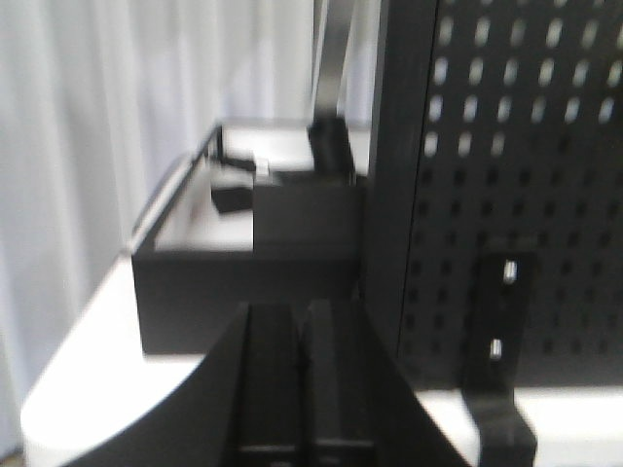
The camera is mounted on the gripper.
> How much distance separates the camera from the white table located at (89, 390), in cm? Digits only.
27.6
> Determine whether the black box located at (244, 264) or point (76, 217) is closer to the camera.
black box located at (244, 264)
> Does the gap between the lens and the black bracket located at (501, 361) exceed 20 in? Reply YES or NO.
NO
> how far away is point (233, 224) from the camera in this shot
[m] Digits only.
0.452
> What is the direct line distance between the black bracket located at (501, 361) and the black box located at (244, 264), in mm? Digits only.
153
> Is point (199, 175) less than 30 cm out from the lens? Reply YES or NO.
NO
